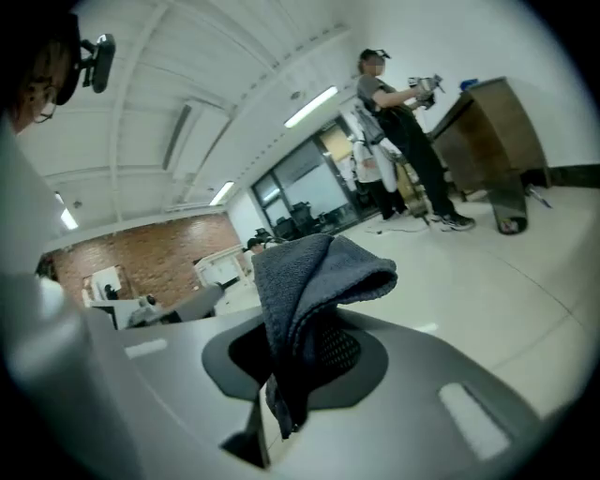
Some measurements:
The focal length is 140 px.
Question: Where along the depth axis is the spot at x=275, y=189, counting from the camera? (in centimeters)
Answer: 411.3 cm

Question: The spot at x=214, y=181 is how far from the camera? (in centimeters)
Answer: 341.2 cm

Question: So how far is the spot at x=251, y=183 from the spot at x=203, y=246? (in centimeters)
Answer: 247.6 cm

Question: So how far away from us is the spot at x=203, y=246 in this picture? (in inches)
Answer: 145.3 in

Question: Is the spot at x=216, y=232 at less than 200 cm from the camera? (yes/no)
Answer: No

